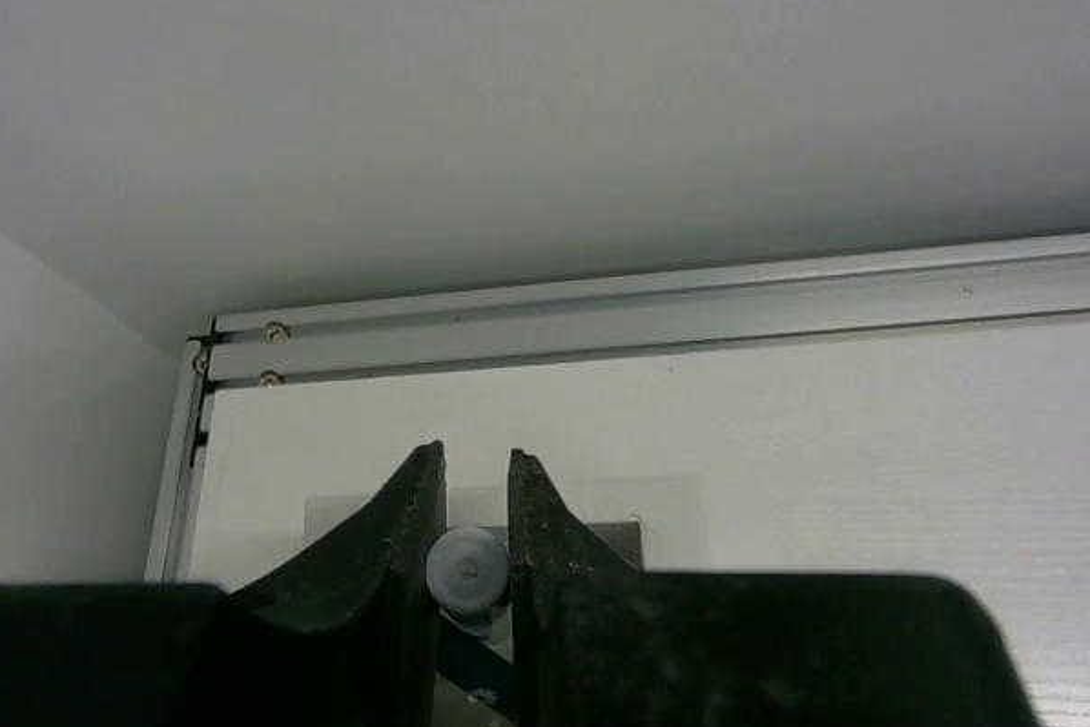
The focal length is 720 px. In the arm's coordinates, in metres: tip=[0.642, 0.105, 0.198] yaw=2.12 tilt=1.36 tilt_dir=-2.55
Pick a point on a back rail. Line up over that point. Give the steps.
Back rail: at (651, 308)
Where the gripper would land: (568, 604)
Gap right in the picture ≈ 0.047 m
Gap up in the picture ≈ 0.145 m
Picture right, in the arm's axes = (cos(yaw), sin(yaw)) = (cos(2.12), sin(2.12)) = (-0.522, 0.853)
Picture up, in the arm's axes = (-sin(yaw), cos(yaw)) = (-0.853, -0.522)
Move = gap right · picture right + gap up · picture up = 0.047 · (-0.522, 0.853) + 0.145 · (-0.853, -0.522) = (-0.148, -0.036) m
Target = tip + move = (0.642, 0.105) + (-0.148, -0.036) = (0.494, 0.069) m
Length of the move = √((-0.148)² + (-0.036)²) = 0.152 m
Already lined up (within 0.02 m)? 0.152 ≥ 0.02, so no
